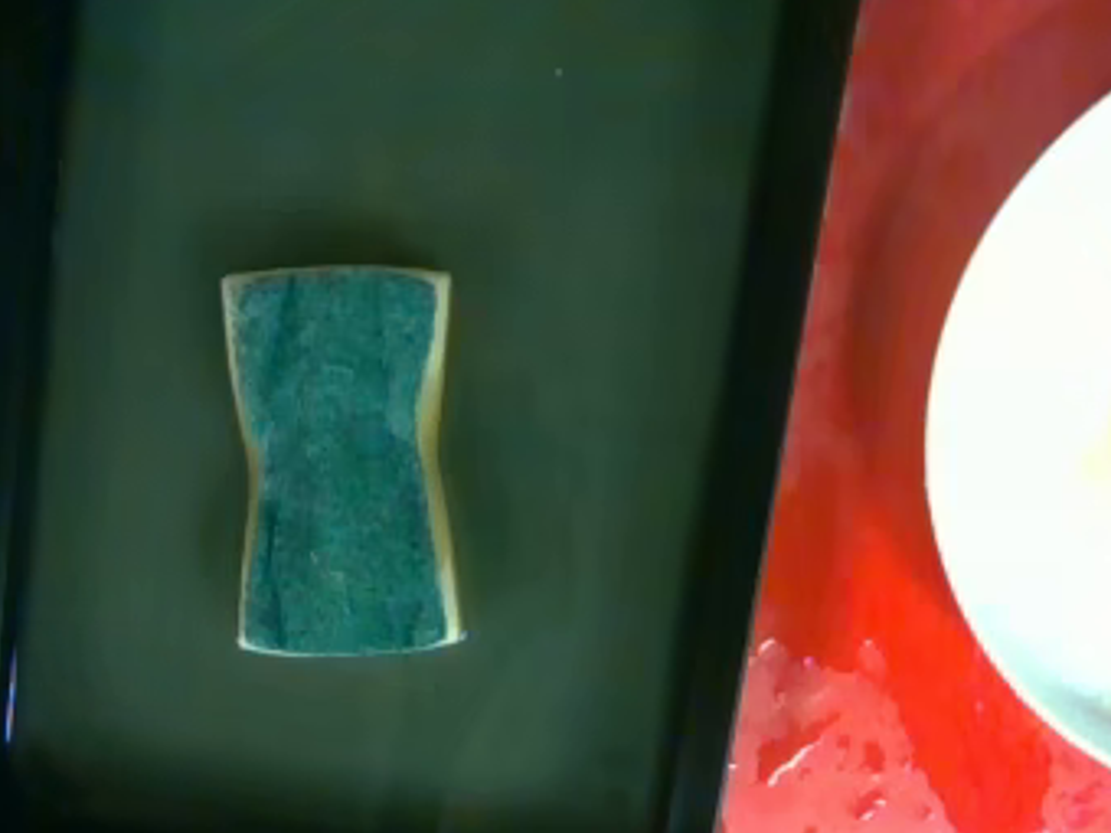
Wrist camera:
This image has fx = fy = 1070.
From what you can see, is the sponge too wide to fit between fingers opened to 1 in? Yes
Give the horizontal direction the sponge has to move in to be centred in the image. Right
